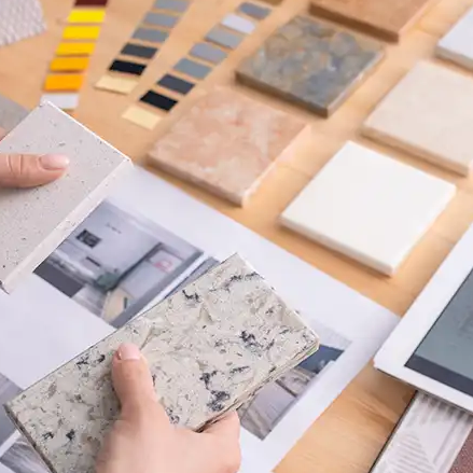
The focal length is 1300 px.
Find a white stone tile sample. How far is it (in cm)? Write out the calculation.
Location: (181, 363)
Edges: (30, 439), (289, 307)
Size in pixels = sqrt((289 - 30)^2 + (439 - 307)^2) = 291 px
True size: about 15.3 cm
Depth = focal length * true size / size in pixels = 1300 * 15.3 / 291 = 68.4 cm
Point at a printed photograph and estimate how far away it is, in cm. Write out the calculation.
Location: (115, 263)
Edges: (38, 276), (199, 250)
Size in pixels = sqrt((199 - 38)^2 + (276 - 250)^2) = 163 px
True size: about 10.6 cm
Depth = focal length * true size / size in pixels = 1300 * 10.6 / 163 = 84.5 cm
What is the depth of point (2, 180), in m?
0.746
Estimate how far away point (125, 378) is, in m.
0.669
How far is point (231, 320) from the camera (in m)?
0.700
